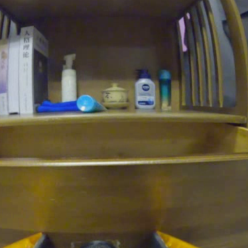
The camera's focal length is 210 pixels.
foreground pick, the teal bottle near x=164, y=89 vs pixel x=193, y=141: pixel x=193, y=141
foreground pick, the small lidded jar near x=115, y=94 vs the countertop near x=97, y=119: the countertop
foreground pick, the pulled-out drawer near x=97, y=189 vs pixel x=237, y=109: the pulled-out drawer near x=97, y=189
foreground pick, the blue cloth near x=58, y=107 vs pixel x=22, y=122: pixel x=22, y=122
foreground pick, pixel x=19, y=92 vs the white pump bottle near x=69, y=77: pixel x=19, y=92
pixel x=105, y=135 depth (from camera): 419 millimeters
